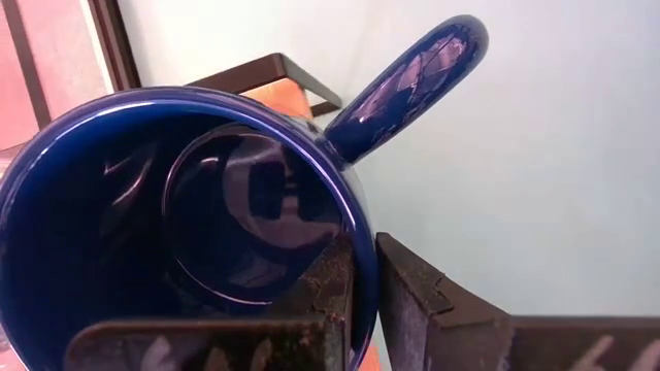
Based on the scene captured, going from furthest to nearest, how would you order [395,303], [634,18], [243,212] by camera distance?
[634,18] → [243,212] → [395,303]

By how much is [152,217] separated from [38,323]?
0.049 meters

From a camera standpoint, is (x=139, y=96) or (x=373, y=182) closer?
(x=139, y=96)

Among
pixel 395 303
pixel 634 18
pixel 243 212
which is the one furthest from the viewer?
pixel 634 18

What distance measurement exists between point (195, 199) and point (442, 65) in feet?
0.351

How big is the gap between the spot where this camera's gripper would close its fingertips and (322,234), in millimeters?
28

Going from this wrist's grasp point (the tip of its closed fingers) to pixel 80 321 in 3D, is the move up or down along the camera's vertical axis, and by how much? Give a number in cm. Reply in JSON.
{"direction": "down", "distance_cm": 2.6}

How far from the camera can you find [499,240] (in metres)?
0.303

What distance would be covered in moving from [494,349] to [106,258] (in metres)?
0.133

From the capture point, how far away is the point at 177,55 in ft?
1.108

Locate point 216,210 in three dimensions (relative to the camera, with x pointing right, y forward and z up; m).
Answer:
(-0.049, 0.139, -0.009)

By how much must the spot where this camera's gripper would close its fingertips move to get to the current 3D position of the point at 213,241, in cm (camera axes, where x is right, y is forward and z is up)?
(-6.0, 3.1, -0.3)

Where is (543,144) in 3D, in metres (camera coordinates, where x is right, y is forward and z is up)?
(0.182, 0.286, 0.038)

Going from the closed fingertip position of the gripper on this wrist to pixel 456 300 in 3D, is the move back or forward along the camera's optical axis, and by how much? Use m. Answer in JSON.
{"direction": "back", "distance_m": 0.046}

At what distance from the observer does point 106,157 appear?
11.2 centimetres

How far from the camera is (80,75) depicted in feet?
1.159

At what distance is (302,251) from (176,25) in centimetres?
31.1

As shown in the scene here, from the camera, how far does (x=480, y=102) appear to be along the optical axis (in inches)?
11.45

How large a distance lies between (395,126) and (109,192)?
104mm

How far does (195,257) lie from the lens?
14.2 centimetres

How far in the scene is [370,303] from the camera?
3.47 inches

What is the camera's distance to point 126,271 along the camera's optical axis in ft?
0.422

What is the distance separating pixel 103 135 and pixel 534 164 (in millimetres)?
310

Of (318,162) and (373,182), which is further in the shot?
(373,182)

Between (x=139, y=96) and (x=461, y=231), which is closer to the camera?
(x=139, y=96)

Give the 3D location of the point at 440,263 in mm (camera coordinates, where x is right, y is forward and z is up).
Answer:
(102, 315, -70)

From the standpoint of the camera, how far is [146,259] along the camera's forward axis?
13.5cm
